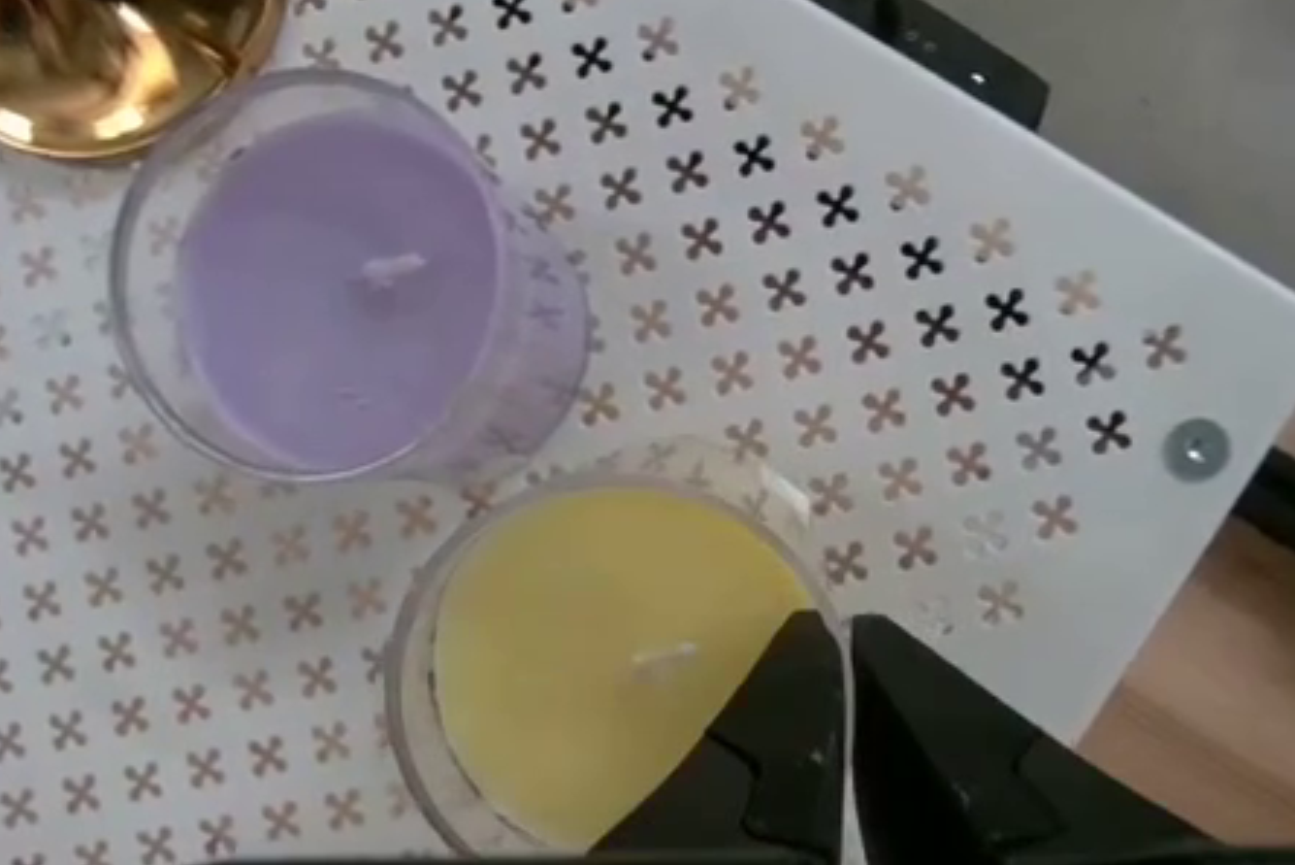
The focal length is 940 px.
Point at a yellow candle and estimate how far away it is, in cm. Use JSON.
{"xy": [621, 598], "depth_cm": 11.0}
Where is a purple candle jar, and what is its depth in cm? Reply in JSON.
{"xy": [356, 321], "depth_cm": 12.4}
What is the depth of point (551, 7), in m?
0.157
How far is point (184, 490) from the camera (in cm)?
15.9
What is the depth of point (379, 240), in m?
0.123
